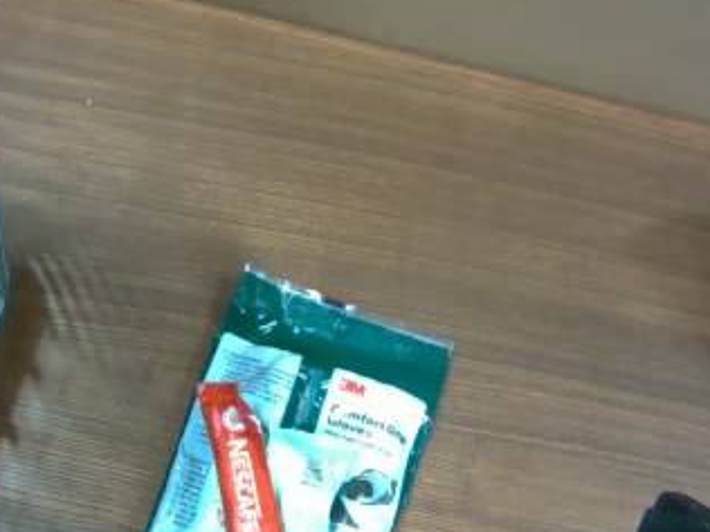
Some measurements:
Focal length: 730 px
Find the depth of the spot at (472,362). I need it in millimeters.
Somewhere near 474 mm.
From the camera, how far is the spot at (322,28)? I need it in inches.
Its depth is about 22.0 in.
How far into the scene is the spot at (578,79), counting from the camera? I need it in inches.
Somewhere near 22.7 in.
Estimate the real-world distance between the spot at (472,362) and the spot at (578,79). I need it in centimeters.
approx 24.5 cm
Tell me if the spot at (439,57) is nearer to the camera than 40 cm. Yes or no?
No.
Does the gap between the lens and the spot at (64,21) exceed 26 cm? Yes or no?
Yes.
